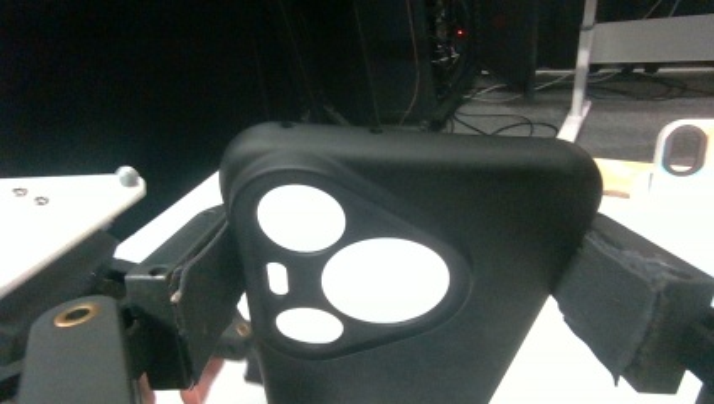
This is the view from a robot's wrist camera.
### The surface at x=186, y=283 — depth? Use a full sentence.
The camera sees the surface at x=186, y=283 at a depth of 67 millimeters.

### How far is the surface at x=490, y=280 from where the picture was taken? Use a full sentence.
The distance from the camera to the surface at x=490, y=280 is 80 millimeters.

### Give me the range from the camera to the surface at x=216, y=66. Use a full sentence.
The surface at x=216, y=66 appears at a camera distance of 1280 millimeters.

### Estimate the distance from the camera to the surface at x=364, y=73. Use a full sentence.
Looking through the camera, the surface at x=364, y=73 is about 1548 millimeters away.

### What's the camera depth reading for the surface at x=485, y=22? Tell me briefly.
The scene depth at the surface at x=485, y=22 is 1814 millimeters.

